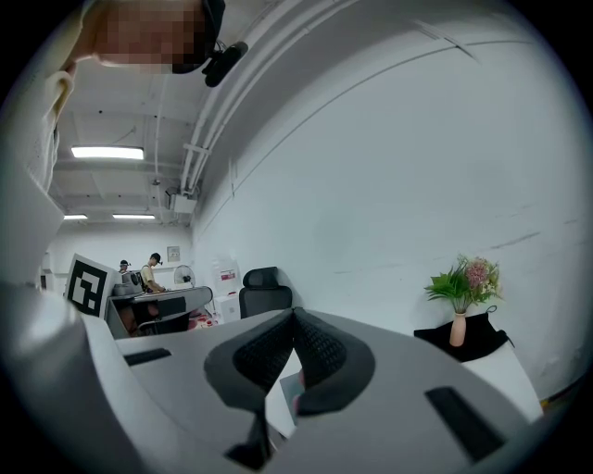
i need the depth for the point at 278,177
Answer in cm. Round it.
Roughly 104 centimetres.

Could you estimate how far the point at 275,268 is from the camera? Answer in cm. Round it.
Depth: 101 centimetres.

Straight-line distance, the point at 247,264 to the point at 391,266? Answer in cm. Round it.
Approximately 123 centimetres.

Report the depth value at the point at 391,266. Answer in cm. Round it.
53 centimetres or so.

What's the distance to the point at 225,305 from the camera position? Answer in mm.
I'd estimate 1303 millimetres.

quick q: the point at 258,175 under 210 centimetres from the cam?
Yes.

